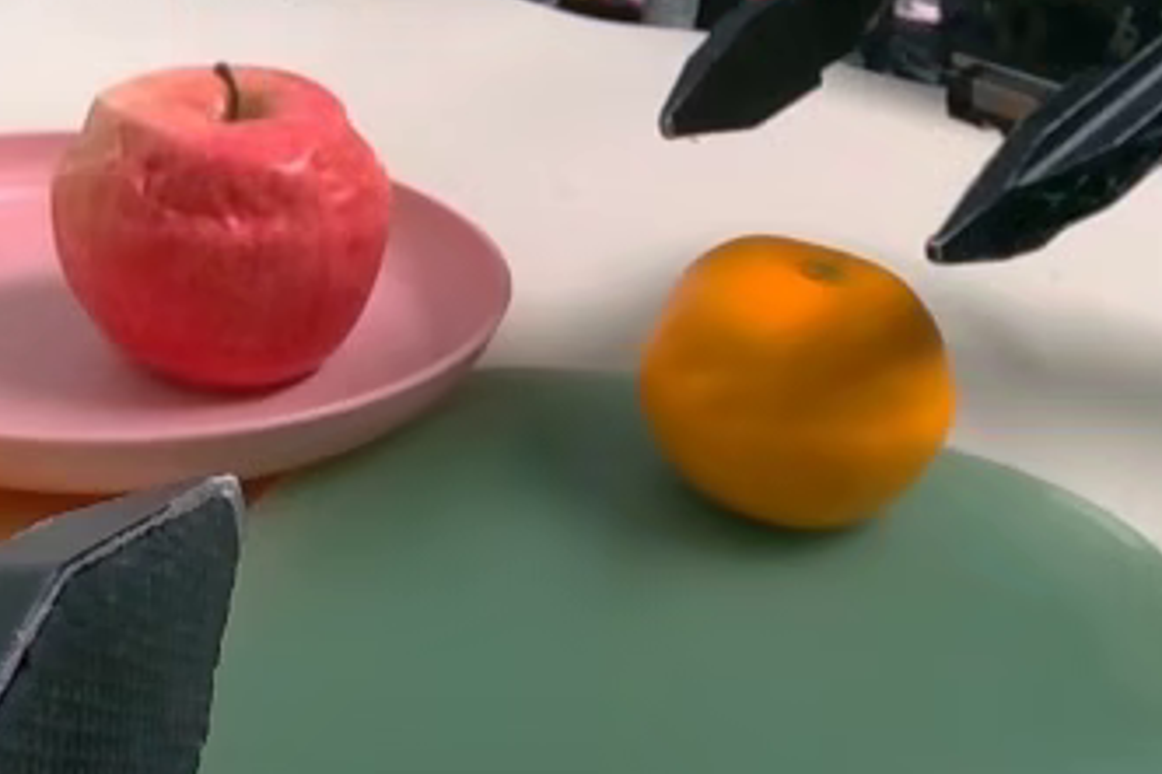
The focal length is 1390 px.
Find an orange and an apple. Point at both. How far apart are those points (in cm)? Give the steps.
Orange: at (796, 397), depth: about 29.6 cm
Apple: at (222, 190), depth: about 30.0 cm
Gap in the image plane: about 13.2 cm
Depth gap = 30.0 - 29.6 = 0.4 cm
Straight-line distance = sqrt(gap in the image plane^2 + depth gap^2) = sqrt(13.2^2 + 0.4^2) = 13.2 cm
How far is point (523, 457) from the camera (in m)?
0.328
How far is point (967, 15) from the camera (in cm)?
32.3
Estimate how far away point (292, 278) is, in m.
0.312
